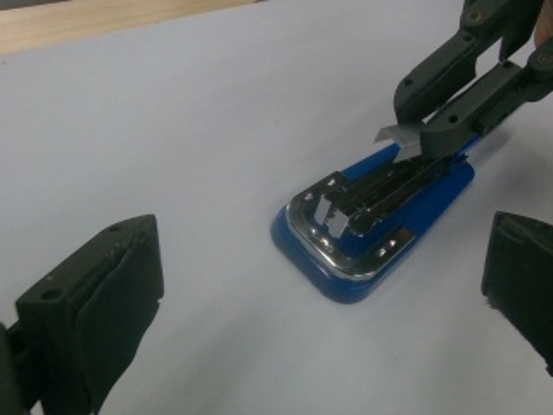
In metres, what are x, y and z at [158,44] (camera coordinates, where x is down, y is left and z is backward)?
(-0.121, 0.088, -0.279)

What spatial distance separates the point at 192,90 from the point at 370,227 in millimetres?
156

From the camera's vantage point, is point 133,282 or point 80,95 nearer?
point 133,282

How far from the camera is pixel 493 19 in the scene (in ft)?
0.466

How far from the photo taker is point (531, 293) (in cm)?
7.2

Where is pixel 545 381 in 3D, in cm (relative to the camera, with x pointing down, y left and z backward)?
(7.7, -11.8, -16.1)

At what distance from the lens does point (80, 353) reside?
0.210 feet

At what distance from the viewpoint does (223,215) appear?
7.52 inches

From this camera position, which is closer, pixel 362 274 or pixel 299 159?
pixel 362 274

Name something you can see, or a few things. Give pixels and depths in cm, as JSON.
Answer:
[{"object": "blue stapler", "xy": [368, 229], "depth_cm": 16.5}]

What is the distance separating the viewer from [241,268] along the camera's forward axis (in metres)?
0.173

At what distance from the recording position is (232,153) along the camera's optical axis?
22.0cm

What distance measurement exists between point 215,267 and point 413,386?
0.322 feet

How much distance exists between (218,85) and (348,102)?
9.3cm

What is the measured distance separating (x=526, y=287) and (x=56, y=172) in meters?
0.203

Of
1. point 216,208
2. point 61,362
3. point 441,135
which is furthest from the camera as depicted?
point 216,208

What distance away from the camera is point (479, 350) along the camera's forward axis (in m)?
0.166

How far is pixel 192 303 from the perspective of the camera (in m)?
0.159
